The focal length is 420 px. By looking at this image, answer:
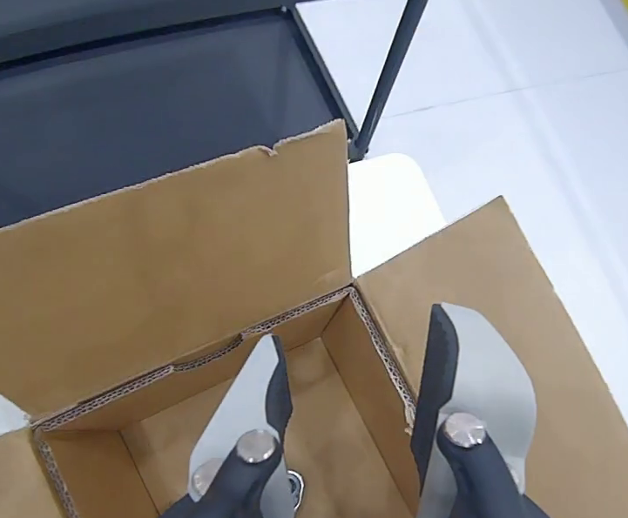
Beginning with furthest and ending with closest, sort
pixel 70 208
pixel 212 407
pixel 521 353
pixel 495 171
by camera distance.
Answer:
pixel 495 171, pixel 212 407, pixel 521 353, pixel 70 208

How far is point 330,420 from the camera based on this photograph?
0.418 m

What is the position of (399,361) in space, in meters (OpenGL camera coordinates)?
(0.060, -0.078, -0.298)

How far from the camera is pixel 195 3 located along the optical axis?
0.482 metres

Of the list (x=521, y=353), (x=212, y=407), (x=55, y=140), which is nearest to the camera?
(x=521, y=353)

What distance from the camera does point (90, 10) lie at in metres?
0.449

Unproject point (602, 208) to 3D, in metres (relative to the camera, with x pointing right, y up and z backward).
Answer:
(1.023, 0.182, -1.406)

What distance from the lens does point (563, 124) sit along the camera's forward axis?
1.546 meters

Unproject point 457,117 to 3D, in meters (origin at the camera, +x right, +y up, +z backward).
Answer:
(0.487, 0.475, -1.464)

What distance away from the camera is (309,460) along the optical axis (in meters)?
0.401

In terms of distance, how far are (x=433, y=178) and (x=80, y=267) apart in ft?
4.131

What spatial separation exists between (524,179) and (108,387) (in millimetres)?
1455

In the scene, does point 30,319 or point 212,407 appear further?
point 212,407

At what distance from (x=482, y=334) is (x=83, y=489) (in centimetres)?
30.1

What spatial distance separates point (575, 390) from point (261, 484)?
0.266 meters

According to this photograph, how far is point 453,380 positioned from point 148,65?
0.976 metres

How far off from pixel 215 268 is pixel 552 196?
1.454 m

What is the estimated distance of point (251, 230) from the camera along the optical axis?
0.248 meters

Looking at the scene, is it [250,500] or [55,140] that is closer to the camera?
[250,500]

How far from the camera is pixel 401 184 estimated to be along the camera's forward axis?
0.547 metres

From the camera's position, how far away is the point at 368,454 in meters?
0.409

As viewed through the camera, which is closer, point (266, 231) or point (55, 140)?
point (266, 231)

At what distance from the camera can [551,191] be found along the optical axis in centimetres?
140.1
